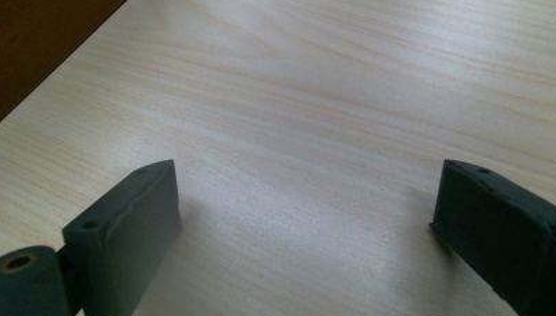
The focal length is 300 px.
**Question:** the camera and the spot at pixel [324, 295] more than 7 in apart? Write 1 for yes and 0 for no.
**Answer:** 0

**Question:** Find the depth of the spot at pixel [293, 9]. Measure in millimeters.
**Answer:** About 149 mm.

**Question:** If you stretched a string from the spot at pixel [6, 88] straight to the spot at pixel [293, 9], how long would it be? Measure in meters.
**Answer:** About 0.127 m apart.

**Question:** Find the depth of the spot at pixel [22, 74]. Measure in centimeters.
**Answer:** That's 12.1 cm.

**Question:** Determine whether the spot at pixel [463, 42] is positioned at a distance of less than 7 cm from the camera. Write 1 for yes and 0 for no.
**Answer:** 0

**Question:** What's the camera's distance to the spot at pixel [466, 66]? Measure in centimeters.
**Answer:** I'd estimate 13.1 cm.

